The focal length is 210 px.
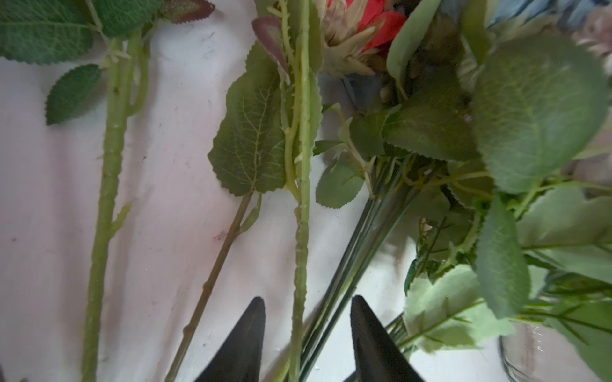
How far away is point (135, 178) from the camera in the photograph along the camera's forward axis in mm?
109

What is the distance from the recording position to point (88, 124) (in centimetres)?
10.3

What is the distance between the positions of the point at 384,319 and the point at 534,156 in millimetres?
150

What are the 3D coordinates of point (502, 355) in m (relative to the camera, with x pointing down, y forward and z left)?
(0.181, 0.247, -0.225)

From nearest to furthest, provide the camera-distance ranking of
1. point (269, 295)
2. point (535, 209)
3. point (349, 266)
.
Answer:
point (535, 209) < point (269, 295) < point (349, 266)

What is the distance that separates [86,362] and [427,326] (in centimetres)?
15.9

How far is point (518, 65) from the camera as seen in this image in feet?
0.231

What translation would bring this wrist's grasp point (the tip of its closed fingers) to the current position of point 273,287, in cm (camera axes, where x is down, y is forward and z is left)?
(0.7, 4.0, 2.1)

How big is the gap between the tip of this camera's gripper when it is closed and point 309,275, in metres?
0.053

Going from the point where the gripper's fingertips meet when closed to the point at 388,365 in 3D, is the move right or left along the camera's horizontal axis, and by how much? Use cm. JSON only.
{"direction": "right", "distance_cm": 2.3}

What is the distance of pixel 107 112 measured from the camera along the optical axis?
10.0 cm

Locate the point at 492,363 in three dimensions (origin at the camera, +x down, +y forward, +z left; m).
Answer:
(0.183, 0.238, -0.206)

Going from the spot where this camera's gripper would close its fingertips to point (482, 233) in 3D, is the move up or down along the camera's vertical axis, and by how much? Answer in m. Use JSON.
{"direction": "up", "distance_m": 0.034}

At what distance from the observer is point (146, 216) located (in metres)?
0.109

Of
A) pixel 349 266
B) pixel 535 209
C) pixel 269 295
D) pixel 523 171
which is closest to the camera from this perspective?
pixel 523 171

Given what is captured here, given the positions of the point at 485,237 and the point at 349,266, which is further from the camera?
the point at 349,266

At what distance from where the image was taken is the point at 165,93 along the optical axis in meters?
0.120

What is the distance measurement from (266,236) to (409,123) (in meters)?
0.103

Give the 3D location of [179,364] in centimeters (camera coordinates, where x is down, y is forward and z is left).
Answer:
(8.2, 10.6, 6.4)

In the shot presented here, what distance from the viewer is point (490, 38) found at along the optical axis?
0.337 feet

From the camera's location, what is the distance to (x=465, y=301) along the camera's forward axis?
0.106m

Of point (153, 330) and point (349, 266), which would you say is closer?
point (153, 330)

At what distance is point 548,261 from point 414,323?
65 mm

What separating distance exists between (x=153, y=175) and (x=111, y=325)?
0.067 metres

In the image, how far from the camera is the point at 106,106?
4.23 inches

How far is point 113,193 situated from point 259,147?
0.070 metres

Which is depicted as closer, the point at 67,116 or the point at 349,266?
the point at 67,116
